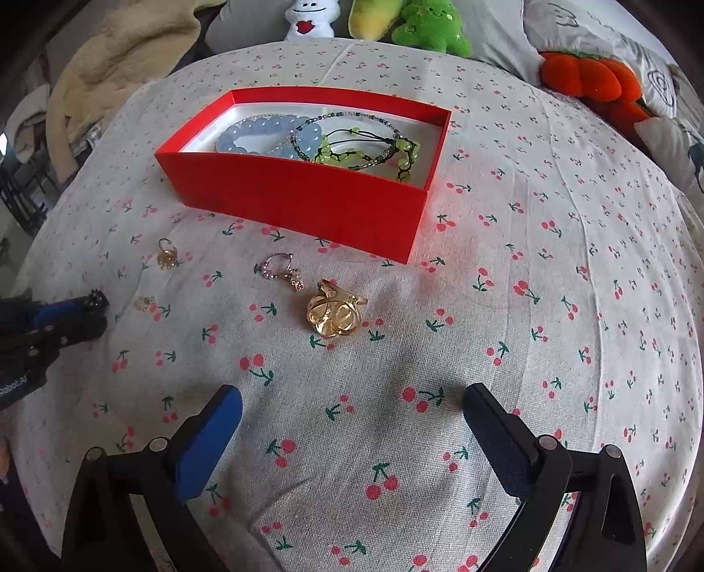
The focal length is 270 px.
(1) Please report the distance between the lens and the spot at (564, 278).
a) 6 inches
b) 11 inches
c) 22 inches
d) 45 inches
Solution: a
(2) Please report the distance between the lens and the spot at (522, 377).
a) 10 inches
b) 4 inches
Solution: b
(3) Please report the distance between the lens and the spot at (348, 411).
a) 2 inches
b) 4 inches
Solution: b
